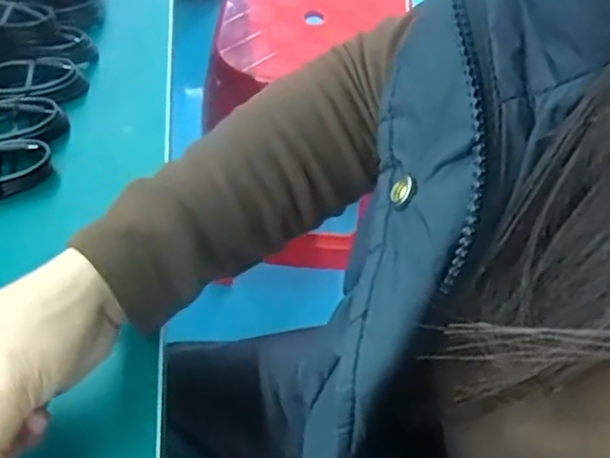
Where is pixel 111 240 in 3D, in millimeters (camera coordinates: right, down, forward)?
(-93, 6, 311)

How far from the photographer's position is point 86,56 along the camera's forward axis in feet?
1.687

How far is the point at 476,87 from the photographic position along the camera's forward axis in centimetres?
19.9

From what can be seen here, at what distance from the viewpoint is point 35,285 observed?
0.954 feet

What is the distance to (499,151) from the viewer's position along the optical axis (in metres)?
0.202

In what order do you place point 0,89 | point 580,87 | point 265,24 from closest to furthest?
1. point 580,87
2. point 0,89
3. point 265,24

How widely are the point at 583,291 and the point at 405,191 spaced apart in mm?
59

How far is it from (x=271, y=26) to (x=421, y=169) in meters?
0.781

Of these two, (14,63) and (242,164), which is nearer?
(242,164)

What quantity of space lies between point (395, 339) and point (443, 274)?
2.5 centimetres

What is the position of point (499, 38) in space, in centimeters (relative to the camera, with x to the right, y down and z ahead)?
(5.8, -5.7, 20.4)

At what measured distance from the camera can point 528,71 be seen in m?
0.203

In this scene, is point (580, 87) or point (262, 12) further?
point (262, 12)

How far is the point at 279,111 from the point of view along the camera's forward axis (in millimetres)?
374

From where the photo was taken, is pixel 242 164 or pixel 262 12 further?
pixel 262 12

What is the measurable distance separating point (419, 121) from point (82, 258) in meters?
0.169

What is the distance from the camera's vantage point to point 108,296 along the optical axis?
308mm

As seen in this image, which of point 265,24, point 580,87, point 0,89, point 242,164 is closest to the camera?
point 580,87

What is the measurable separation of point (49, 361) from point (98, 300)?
3.6 cm

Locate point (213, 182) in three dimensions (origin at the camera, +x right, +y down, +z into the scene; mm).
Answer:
(-48, -24, 343)

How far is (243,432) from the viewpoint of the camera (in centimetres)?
62.5

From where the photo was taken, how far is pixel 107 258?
308mm

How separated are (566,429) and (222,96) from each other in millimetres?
840
